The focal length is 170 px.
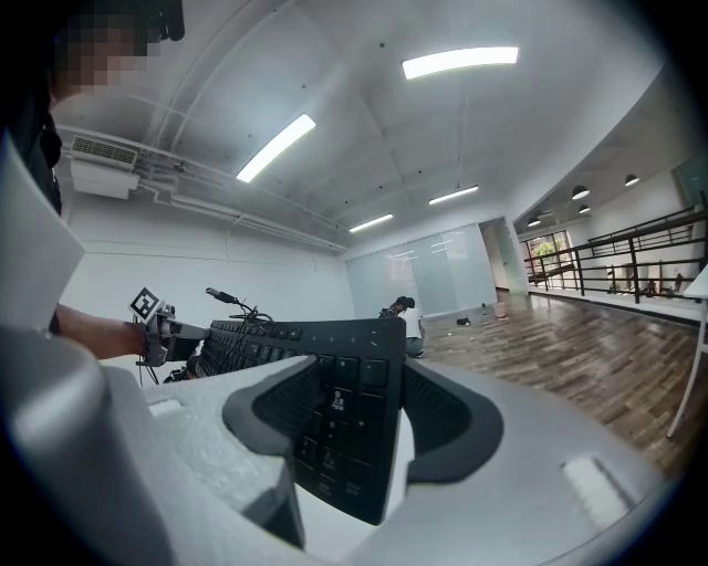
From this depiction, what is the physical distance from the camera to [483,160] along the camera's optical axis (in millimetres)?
2888

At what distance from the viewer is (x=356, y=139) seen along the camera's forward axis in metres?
2.288

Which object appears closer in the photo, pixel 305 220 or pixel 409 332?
pixel 409 332

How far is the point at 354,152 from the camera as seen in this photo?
2.541 meters

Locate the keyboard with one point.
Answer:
(339, 432)

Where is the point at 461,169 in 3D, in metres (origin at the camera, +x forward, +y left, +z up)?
(3.198, -2.354, 2.674)

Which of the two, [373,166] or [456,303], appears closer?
[373,166]

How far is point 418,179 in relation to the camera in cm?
346.8

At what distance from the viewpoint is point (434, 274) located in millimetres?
4296

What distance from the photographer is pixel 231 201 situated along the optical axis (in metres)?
2.307

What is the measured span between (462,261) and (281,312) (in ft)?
14.586

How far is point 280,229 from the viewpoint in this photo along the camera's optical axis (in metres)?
2.995

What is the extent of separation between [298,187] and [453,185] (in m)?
3.836

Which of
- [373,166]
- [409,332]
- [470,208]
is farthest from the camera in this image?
[470,208]

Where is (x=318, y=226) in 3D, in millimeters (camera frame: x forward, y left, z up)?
(4431, 1221, 1560)

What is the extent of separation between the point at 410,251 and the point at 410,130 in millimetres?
2921

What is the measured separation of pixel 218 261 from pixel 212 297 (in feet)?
1.933

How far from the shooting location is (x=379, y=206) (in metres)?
4.419
